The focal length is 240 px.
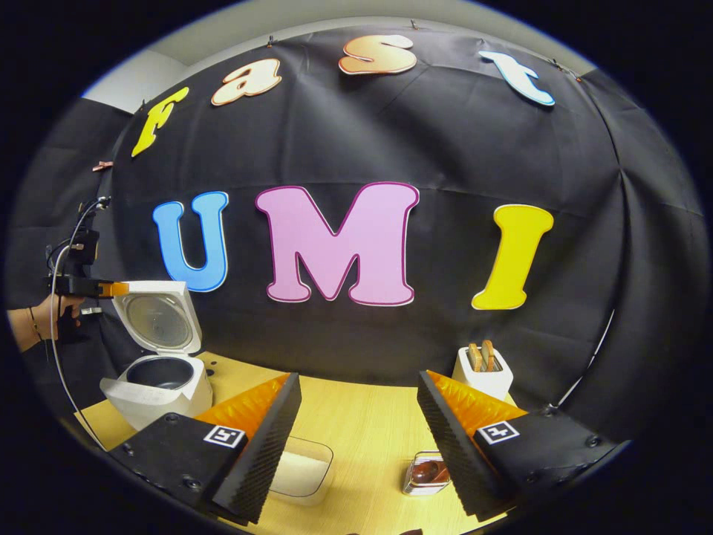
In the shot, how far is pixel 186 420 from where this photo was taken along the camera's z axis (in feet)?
0.197

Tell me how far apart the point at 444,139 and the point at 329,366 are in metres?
0.751

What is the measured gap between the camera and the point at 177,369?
412 millimetres

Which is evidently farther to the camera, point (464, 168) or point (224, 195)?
point (224, 195)

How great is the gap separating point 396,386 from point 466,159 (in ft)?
2.424

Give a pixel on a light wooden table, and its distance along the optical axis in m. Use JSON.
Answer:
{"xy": [364, 431], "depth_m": 0.453}

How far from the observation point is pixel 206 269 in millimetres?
562

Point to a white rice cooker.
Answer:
(159, 383)

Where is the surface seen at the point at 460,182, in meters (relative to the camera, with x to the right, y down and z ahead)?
(0.229, -0.213, 0.457)

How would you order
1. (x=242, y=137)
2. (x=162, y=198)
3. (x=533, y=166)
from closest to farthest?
(x=533, y=166) < (x=242, y=137) < (x=162, y=198)

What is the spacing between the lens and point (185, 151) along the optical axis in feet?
1.549

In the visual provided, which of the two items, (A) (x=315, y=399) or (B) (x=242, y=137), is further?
(A) (x=315, y=399)

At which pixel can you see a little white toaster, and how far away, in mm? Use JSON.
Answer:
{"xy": [483, 379], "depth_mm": 434}

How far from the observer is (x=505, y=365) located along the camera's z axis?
1.531 feet

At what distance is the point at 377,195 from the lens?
48.2cm

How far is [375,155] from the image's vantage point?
1.524 feet

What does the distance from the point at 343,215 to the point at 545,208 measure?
0.495 metres

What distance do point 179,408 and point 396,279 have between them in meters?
0.559

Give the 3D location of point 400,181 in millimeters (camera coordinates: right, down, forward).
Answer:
(95, -209, 475)

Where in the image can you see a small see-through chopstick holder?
(425, 475)

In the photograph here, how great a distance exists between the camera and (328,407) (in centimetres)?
55.3
